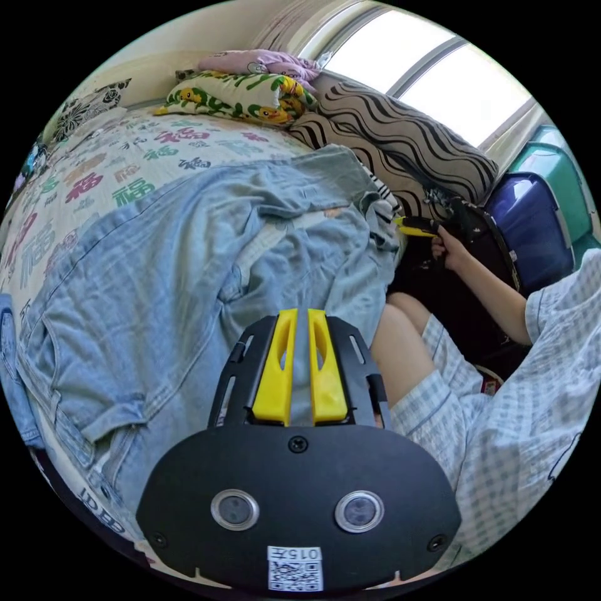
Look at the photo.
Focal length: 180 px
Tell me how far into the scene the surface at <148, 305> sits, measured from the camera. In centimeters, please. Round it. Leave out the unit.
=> 16
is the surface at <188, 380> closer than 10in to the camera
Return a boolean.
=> True
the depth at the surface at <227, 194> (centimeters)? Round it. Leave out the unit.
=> 27
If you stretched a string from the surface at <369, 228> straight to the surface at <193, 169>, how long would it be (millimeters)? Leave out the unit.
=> 486
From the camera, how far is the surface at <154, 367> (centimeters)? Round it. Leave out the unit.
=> 14
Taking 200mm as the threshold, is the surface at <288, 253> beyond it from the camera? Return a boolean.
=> True
